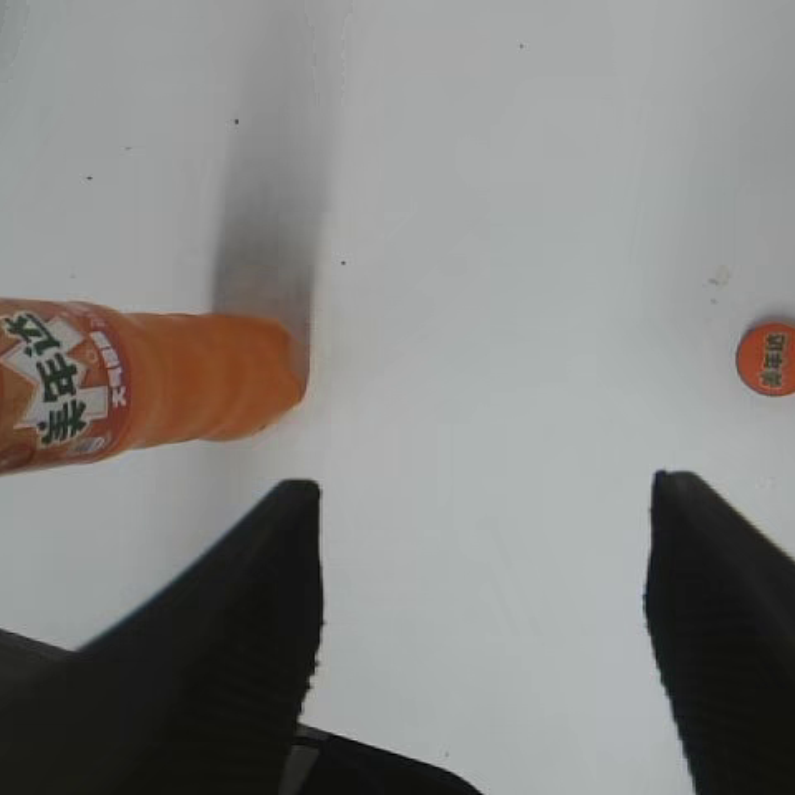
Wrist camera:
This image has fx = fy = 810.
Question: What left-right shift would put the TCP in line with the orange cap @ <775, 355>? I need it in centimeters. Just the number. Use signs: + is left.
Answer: -12.0

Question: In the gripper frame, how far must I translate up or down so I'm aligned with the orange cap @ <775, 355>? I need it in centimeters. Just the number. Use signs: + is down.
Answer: 5.7

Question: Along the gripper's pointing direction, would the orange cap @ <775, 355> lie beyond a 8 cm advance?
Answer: Yep.

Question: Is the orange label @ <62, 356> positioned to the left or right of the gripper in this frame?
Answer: left

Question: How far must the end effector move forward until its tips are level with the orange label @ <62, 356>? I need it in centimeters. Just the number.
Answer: 14.6

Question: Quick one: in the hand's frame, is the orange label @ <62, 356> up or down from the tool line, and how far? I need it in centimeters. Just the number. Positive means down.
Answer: 3.2

